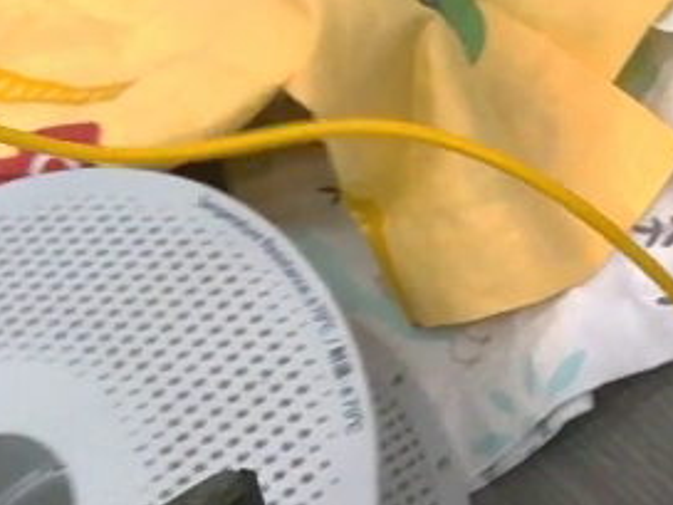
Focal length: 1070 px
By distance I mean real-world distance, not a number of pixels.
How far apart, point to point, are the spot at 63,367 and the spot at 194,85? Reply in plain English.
81 mm
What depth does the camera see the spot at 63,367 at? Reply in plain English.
Looks like 266 mm.
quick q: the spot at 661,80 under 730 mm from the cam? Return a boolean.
True
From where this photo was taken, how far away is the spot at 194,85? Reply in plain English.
It's about 294 mm away.
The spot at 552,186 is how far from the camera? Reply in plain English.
The spot at 552,186 sits about 280 mm away.
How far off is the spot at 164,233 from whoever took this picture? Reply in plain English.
274 mm, roughly.
